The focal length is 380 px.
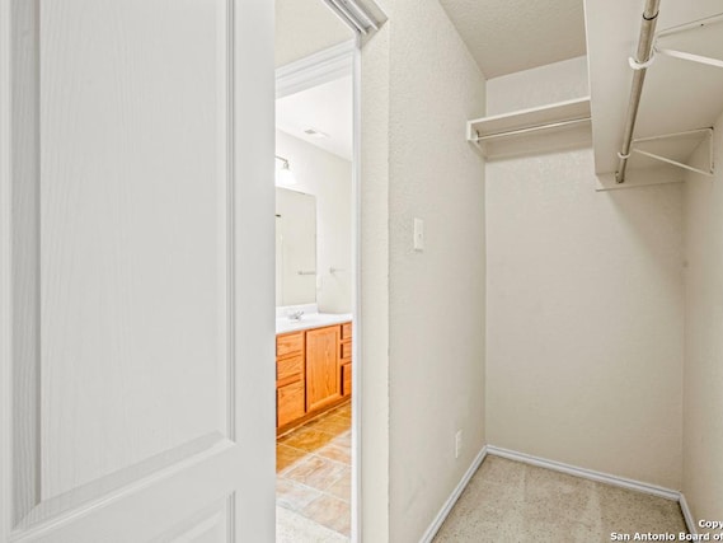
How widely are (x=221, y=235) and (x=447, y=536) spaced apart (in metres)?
1.72

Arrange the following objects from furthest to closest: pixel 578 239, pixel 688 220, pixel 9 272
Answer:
1. pixel 578 239
2. pixel 688 220
3. pixel 9 272

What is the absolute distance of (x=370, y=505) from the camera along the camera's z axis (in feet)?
4.69

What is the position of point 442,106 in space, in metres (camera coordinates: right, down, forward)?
(0.40, -0.81, 1.84)

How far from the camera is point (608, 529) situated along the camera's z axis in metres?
1.69

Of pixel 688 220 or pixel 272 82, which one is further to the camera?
pixel 688 220

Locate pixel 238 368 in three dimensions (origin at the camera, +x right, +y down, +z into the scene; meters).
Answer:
(-0.25, 0.20, 0.80)

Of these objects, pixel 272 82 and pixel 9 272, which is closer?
pixel 9 272

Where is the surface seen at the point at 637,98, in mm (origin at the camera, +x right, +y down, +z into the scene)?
(750, -470, 1000)

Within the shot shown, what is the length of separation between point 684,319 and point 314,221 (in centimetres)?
313

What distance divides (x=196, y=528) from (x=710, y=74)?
1.65m

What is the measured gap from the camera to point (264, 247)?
0.85 metres

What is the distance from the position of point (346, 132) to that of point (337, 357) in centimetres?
209

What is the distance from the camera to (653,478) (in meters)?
1.98

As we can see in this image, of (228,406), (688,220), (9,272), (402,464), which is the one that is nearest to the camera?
(9,272)

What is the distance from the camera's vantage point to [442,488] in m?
1.83

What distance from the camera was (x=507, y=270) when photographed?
240 centimetres

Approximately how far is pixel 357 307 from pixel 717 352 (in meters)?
1.35

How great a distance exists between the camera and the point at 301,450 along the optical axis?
2.62 m

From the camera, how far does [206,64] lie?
2.44ft

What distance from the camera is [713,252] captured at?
141 centimetres

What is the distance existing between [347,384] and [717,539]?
2678 millimetres

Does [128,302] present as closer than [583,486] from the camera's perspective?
Yes
